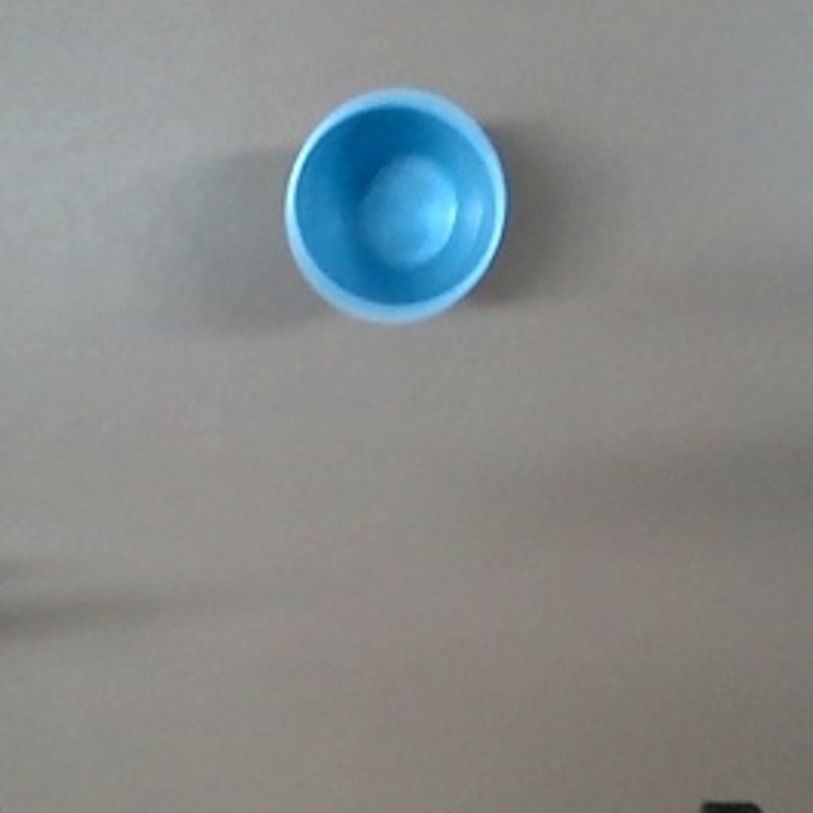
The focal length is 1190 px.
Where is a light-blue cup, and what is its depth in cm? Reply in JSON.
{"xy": [398, 178], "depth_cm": 52.3}
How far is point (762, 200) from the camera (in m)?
0.526
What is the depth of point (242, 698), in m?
0.562
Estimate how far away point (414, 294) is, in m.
0.472
